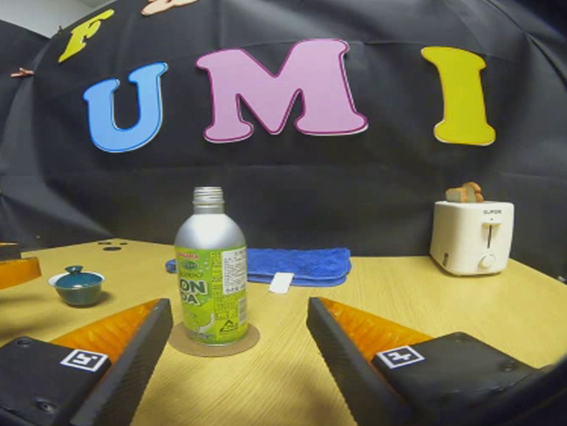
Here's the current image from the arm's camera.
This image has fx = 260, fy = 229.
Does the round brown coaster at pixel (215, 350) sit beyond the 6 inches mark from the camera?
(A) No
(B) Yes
(B) Yes
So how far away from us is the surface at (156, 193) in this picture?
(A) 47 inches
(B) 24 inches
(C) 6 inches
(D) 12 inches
(B) 24 inches
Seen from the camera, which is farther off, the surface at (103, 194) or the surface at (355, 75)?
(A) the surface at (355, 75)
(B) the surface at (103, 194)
(B) the surface at (103, 194)
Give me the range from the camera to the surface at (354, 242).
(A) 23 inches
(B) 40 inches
(A) 23 inches
